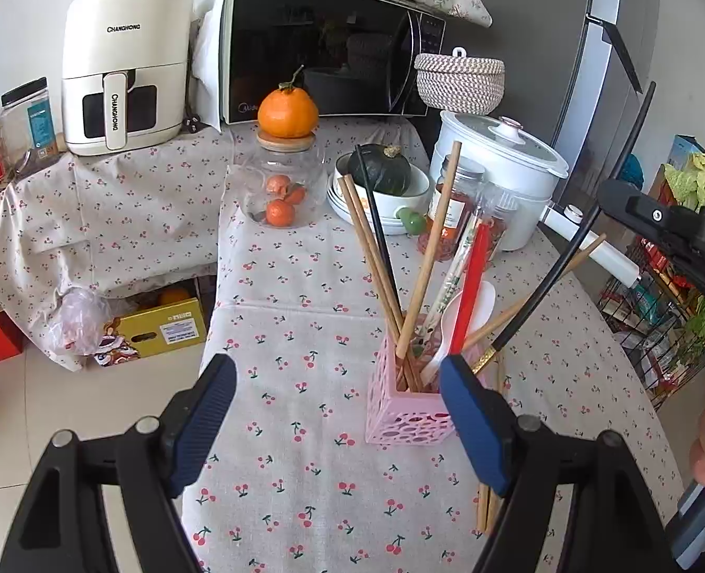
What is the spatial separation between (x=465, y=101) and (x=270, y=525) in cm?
60.8

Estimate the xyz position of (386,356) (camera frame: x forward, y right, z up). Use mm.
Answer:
(217, 23, -48)

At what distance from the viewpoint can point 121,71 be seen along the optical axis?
30.2cm

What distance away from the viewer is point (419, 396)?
19.4 cm

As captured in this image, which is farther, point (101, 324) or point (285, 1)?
point (101, 324)

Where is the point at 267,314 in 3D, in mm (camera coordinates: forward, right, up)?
(339, -91, -31)

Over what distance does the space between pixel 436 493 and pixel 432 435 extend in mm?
56

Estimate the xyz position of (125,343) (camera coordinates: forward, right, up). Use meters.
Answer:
(0.524, -0.452, -0.119)

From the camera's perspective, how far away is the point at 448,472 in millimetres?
246

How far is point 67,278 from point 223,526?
48.6 centimetres

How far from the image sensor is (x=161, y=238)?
501mm

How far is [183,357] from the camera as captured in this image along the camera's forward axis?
1.990 feet

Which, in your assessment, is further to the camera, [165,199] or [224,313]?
[165,199]

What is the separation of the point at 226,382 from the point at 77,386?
688mm

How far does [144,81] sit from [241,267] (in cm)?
34.0

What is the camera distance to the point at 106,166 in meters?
0.378

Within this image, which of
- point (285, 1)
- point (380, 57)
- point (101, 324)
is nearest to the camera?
point (285, 1)

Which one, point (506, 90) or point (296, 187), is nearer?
point (296, 187)

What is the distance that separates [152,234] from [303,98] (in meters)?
0.350

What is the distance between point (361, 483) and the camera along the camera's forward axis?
23.1cm

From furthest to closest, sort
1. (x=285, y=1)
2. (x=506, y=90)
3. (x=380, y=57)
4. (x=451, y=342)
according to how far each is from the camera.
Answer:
(x=506, y=90) > (x=380, y=57) > (x=285, y=1) > (x=451, y=342)

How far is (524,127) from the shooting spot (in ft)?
2.025

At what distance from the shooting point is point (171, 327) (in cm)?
56.2
